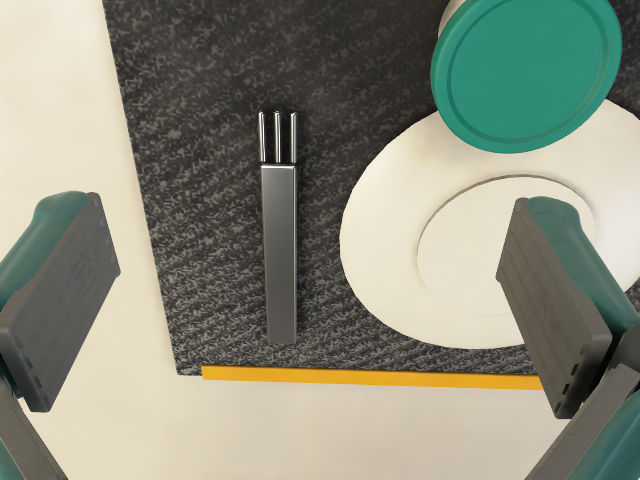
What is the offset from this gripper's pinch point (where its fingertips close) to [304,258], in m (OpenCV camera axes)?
(-0.007, 0.013, 0.205)

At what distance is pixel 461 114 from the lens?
0.22m

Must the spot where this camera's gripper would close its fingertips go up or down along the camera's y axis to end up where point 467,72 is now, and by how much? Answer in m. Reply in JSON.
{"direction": "up", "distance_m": 0.063}

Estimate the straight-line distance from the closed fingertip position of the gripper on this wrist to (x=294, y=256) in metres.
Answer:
0.19

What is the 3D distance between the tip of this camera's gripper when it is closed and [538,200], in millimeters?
54

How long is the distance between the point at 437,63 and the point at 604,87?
0.07m

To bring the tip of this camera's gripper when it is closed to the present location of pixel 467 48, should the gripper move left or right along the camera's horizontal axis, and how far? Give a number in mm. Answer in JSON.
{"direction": "right", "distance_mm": 59}

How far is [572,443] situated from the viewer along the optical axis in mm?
78

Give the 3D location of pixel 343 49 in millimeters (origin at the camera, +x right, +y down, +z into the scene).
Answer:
(11, -91, 262)

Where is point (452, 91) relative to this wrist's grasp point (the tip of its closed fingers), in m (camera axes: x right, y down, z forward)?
(0.055, -0.057, 0.082)

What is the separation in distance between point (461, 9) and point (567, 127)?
0.07 meters

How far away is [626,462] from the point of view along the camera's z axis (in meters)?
0.08

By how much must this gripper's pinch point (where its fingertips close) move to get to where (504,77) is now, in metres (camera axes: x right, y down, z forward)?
(0.075, -0.062, 0.078)

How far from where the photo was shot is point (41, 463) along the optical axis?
0.245ft

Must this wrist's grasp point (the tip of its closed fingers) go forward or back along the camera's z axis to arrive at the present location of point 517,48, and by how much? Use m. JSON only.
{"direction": "forward", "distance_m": 0.071}

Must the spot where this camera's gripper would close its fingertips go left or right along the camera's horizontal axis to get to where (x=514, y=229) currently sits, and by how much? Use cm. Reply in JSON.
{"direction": "right", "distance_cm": 4.9}

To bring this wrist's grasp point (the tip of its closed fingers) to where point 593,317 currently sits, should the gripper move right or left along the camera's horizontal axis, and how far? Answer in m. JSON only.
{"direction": "right", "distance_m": 0.051}

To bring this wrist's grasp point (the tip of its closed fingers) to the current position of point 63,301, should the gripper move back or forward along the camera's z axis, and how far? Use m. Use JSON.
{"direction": "back", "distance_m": 0.025}

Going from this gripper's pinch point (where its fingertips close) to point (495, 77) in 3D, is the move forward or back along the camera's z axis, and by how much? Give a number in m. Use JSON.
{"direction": "forward", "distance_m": 0.078}

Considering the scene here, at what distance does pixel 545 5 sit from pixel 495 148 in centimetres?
5.7
